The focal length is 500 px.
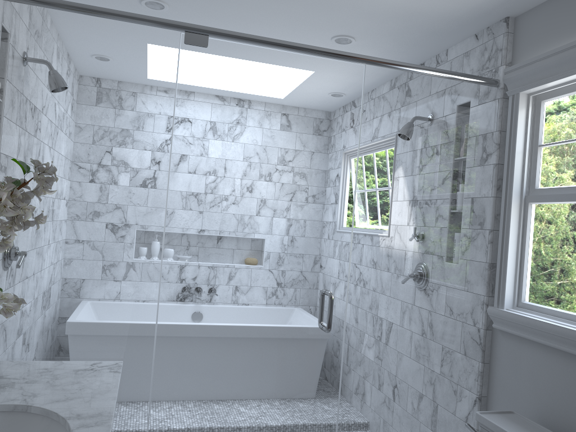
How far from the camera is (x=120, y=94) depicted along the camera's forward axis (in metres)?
6.89

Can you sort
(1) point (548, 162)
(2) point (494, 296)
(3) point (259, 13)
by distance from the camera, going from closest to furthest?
(2) point (494, 296) → (3) point (259, 13) → (1) point (548, 162)

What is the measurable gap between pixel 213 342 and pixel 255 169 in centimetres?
263

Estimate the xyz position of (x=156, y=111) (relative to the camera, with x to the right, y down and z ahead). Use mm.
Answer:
(-1811, -1446, 6878)

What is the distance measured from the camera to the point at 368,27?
8.92ft

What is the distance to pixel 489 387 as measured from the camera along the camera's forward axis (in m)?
2.41

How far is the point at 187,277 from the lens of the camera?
19.6 feet

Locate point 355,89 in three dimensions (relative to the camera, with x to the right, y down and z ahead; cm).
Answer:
(95, -178, 702)

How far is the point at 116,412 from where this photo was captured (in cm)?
458

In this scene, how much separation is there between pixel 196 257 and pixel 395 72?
3641 mm

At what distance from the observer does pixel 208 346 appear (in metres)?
4.99

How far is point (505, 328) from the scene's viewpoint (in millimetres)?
2299

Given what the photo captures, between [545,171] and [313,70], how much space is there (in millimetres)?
9670

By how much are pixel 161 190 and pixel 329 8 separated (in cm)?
435

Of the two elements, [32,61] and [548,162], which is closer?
[32,61]

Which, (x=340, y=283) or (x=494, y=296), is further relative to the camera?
(x=340, y=283)

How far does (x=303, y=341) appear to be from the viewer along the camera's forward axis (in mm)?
5311

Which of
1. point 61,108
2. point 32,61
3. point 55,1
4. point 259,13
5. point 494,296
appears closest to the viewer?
point 55,1

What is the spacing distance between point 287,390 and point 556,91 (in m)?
3.89

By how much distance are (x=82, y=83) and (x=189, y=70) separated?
1.46m

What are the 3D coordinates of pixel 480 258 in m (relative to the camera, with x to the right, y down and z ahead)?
(2.03, 0.45, 5.27)

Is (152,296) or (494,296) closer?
(494,296)

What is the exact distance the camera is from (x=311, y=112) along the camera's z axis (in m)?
7.42
